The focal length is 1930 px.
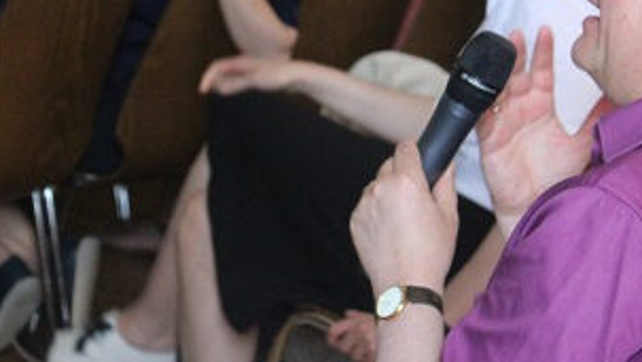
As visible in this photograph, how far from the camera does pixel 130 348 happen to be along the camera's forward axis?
3.83 m

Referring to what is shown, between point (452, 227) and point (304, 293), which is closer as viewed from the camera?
point (452, 227)

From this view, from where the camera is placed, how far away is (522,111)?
2370mm

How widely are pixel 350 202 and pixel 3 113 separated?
716 millimetres

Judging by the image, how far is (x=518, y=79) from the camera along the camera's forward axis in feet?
7.88

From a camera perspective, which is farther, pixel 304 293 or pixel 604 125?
pixel 304 293

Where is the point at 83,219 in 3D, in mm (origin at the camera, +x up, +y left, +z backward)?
(-103, 639, -5187)

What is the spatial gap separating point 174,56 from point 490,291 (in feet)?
7.31

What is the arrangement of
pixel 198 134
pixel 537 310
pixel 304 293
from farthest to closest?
pixel 198 134 > pixel 304 293 > pixel 537 310

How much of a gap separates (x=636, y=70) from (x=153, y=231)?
3.25 metres

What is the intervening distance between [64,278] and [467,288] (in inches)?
50.8

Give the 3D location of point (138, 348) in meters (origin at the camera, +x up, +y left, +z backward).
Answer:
(-0.33, 0.36, -3.84)

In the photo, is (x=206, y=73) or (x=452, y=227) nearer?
(x=452, y=227)

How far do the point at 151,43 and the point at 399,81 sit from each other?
1.77ft

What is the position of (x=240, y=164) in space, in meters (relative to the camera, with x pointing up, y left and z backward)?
(0.03, 0.15, -3.54)

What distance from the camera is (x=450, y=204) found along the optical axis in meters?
2.02

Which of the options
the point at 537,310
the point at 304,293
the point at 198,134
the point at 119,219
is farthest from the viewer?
the point at 119,219

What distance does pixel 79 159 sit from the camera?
3.90 metres

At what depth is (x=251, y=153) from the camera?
3511 millimetres

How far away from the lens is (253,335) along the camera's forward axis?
3.57 metres

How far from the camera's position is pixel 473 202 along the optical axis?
327cm

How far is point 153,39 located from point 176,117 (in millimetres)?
229

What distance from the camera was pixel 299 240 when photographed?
3.43 m
